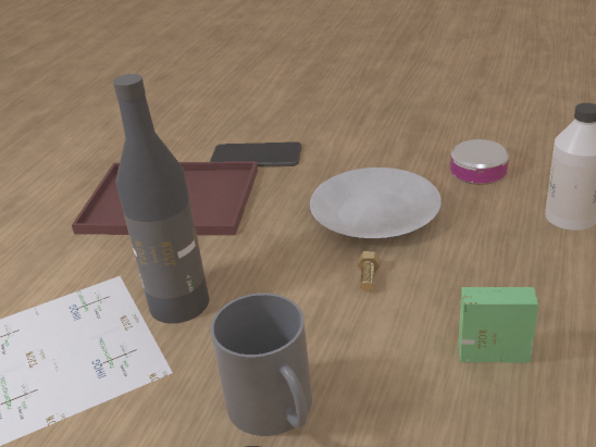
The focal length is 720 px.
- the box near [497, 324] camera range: 74.9 cm
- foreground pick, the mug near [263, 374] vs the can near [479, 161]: the mug
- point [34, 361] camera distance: 84.2 cm
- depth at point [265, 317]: 75.1 cm
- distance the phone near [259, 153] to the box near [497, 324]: 56.9 cm
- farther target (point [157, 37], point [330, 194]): point [157, 37]
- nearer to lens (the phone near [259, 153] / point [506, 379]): point [506, 379]
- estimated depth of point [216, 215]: 106.2 cm
